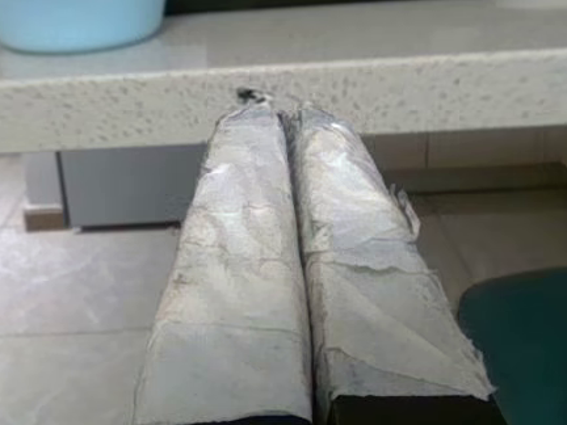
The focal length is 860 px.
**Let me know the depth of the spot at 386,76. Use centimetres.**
approximately 43.8 cm

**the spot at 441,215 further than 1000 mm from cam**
yes

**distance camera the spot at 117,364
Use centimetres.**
approximately 170.5 cm

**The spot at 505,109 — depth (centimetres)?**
approximately 44.9 cm

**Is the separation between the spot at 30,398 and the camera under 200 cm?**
yes

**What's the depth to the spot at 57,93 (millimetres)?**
approximately 427 mm

